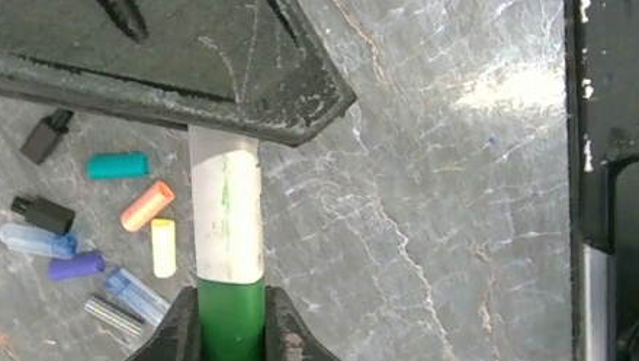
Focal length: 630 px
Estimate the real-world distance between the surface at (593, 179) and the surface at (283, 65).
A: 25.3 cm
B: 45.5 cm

A: 25.3 cm

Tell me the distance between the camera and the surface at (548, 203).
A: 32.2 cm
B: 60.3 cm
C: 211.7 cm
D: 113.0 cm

A: 32.2 cm

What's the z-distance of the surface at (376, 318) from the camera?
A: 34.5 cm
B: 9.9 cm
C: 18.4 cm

A: 34.5 cm

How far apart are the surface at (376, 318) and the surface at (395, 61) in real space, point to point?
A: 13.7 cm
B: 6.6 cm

A: 13.7 cm

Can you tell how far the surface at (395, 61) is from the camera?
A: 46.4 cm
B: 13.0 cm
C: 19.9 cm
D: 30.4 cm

D: 30.4 cm

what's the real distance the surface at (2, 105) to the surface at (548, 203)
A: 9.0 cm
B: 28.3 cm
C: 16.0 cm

B: 28.3 cm

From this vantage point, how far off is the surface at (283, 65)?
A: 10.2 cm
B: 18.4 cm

A: 10.2 cm

